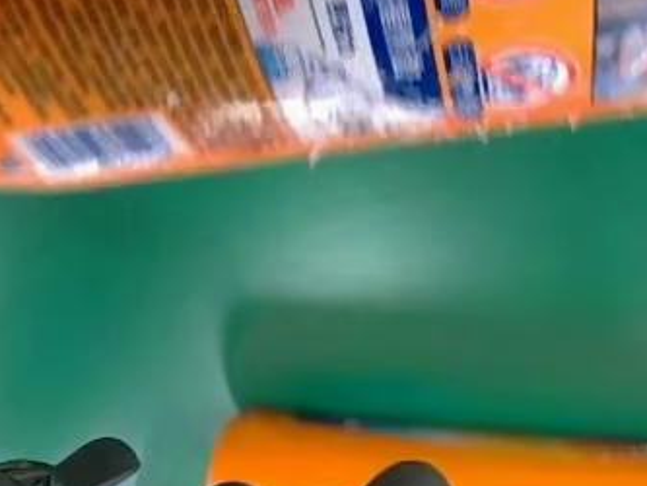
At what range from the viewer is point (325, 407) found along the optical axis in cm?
39.9

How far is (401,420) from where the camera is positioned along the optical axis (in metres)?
0.402

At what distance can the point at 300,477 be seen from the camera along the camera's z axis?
1.254 ft

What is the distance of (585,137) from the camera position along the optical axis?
23.4 cm

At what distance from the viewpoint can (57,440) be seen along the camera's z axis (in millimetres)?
490

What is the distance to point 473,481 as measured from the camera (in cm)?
36.9

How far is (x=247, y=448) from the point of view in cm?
39.2
